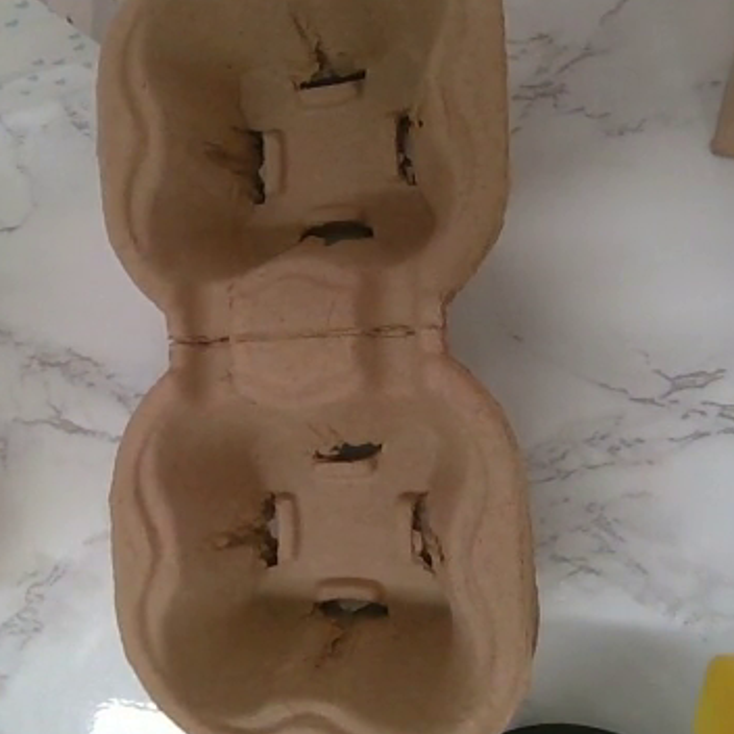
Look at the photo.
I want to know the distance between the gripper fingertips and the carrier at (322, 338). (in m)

Around 0.114 meters to the carrier at (322, 338).

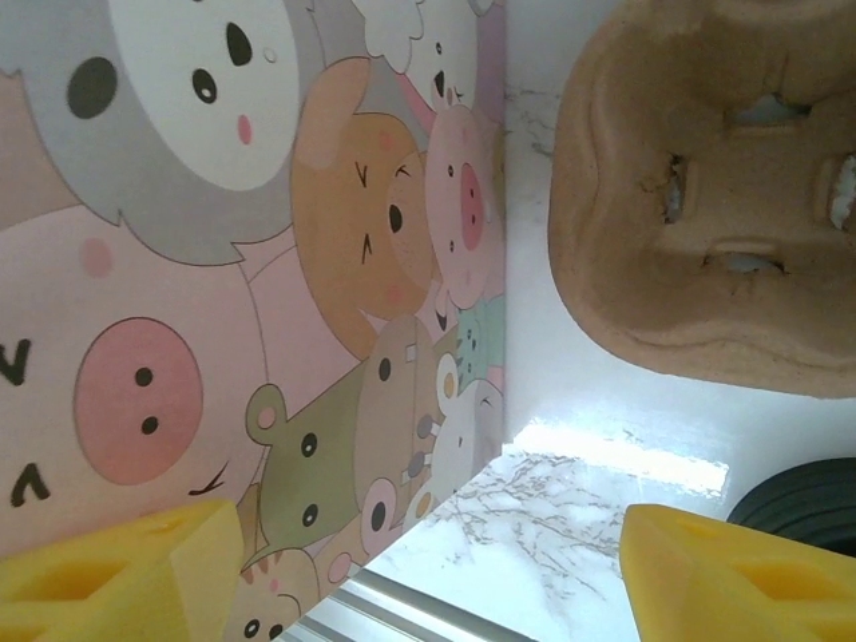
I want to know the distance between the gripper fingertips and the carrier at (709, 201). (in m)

Around 0.139 meters to the carrier at (709, 201).

